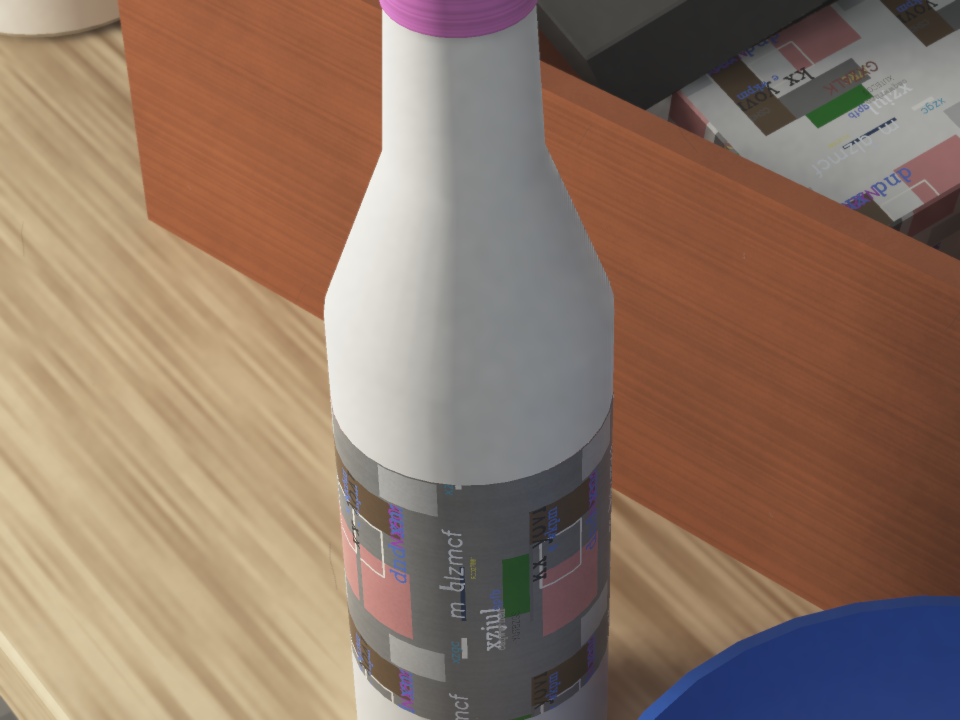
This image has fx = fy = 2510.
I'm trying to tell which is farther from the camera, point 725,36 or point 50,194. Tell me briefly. Seen from the camera, of point 725,36 and point 50,194 the further one is point 50,194.
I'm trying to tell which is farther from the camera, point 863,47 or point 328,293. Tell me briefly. Seen from the camera, of point 863,47 and point 328,293 the further one is point 863,47.
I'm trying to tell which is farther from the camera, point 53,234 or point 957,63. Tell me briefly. Seen from the camera, of point 53,234 and point 957,63 the further one is point 53,234.
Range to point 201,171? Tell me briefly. From the viewpoint of this photo, point 201,171 is 73.2 centimeters away.
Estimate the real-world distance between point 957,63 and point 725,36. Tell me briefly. Point 725,36 lies at a distance from point 957,63 of about 6.4 centimeters.
